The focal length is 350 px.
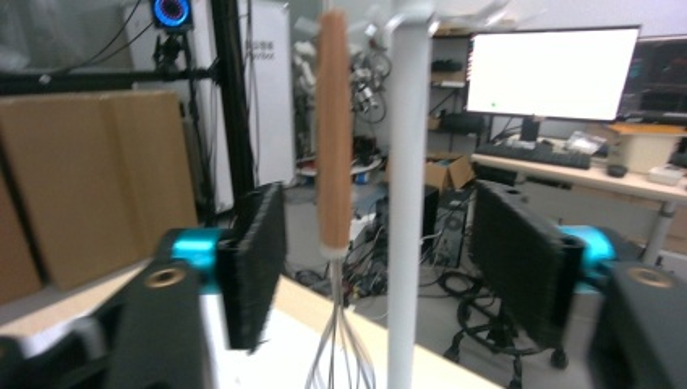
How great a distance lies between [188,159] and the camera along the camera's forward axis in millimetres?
2106

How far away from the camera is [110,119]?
5.580 feet

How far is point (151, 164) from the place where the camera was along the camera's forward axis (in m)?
1.89

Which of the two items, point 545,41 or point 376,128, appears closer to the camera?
point 545,41

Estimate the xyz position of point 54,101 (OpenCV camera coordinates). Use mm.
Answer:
(-1263, -401, 1522)

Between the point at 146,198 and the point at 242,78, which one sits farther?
the point at 146,198

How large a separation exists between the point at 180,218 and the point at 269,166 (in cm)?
73.3

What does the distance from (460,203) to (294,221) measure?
1.15m

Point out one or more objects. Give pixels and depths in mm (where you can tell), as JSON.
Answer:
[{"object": "whisk", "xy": [334, 201]}, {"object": "stand", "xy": [407, 243], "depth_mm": 203}]

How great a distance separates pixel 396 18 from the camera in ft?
0.52

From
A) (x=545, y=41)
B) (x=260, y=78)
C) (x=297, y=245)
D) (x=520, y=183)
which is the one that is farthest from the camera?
(x=260, y=78)

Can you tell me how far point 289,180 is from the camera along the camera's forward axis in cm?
277.6

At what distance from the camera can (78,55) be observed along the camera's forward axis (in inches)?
88.09

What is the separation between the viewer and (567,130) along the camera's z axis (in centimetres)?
175.4

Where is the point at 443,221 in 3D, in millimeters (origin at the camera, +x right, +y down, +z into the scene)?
(494, 139, 1758)

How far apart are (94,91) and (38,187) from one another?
0.56 meters

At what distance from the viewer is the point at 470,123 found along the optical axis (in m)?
2.86

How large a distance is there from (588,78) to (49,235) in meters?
2.41
